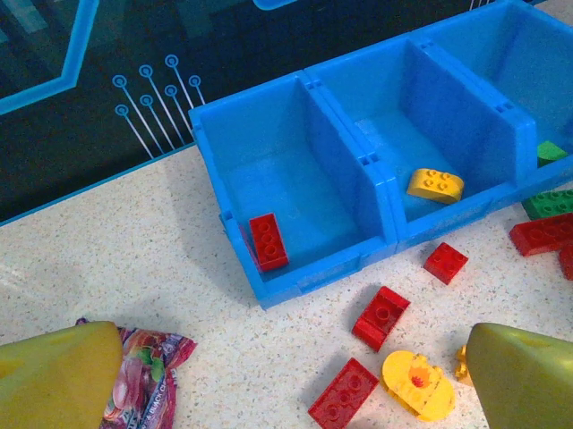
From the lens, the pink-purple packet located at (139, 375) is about 325 mm away.
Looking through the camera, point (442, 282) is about 376 mm away.
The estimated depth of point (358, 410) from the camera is 321 mm.
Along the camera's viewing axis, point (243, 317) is 386 mm out.
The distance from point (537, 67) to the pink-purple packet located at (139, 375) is 599 mm.
